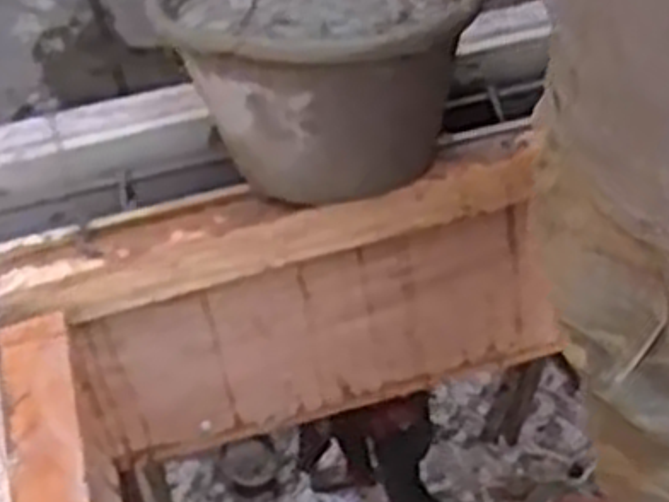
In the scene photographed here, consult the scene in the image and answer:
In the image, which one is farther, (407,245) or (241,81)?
(407,245)

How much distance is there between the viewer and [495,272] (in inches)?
46.37

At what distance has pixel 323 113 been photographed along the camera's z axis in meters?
0.938

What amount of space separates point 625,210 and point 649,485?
1.183 ft

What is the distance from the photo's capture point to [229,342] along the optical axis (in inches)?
45.82

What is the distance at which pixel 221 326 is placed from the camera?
1143mm

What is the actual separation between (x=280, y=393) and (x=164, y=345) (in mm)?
144

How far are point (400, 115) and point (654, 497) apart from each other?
349 mm

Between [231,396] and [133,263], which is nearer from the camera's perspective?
[133,263]

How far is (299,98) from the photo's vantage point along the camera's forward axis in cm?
93.3

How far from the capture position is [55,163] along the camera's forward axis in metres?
1.122

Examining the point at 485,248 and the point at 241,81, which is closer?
the point at 241,81

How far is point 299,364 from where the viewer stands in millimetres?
1219

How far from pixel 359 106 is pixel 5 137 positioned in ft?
1.210

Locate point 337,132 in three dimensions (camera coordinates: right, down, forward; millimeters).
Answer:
(2, -89, 952)

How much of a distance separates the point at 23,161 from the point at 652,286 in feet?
2.088

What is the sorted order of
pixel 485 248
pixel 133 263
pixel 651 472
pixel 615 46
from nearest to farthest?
pixel 615 46
pixel 651 472
pixel 133 263
pixel 485 248

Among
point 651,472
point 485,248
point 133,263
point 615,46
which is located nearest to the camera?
point 615,46

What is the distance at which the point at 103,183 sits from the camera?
112.6 centimetres

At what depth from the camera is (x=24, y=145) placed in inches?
44.25

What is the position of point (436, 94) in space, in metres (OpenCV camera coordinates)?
(0.083, -0.128, 1.028)

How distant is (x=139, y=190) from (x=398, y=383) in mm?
328

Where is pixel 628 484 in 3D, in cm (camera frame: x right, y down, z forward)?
(22.2, 17.6, 92.4)
